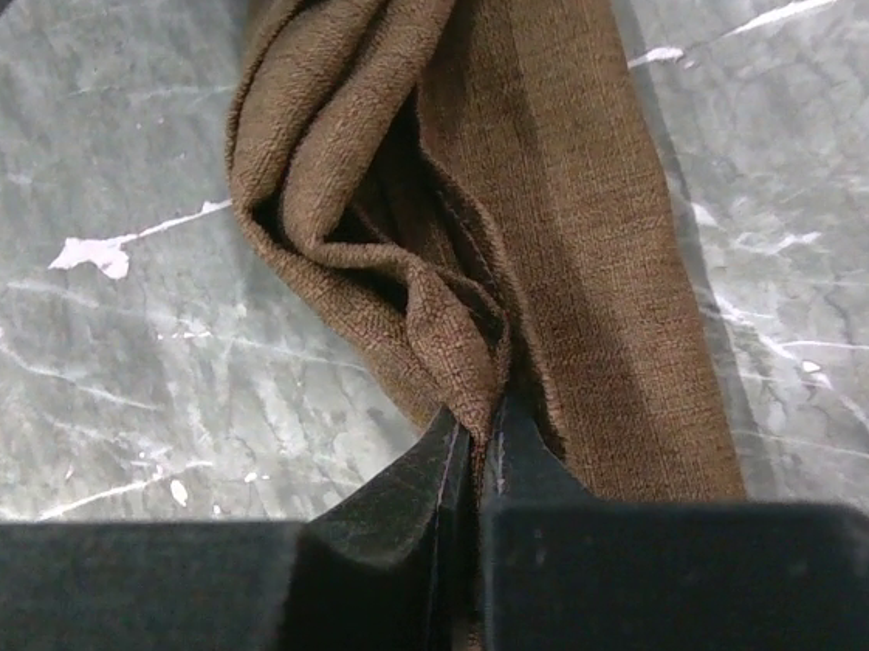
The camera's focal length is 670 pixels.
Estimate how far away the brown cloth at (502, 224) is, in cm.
15.6
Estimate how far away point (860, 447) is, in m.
0.16
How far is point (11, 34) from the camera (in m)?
0.23
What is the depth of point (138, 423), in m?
0.22
